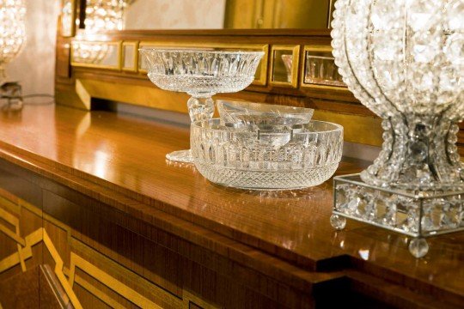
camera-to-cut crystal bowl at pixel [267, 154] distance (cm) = 162
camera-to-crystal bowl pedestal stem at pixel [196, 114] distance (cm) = 195
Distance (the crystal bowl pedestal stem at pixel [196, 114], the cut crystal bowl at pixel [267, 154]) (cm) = 35
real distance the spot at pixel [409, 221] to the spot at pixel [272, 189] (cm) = 30
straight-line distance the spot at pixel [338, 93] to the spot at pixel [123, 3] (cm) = 79
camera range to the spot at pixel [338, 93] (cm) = 200
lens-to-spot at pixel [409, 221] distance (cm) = 141
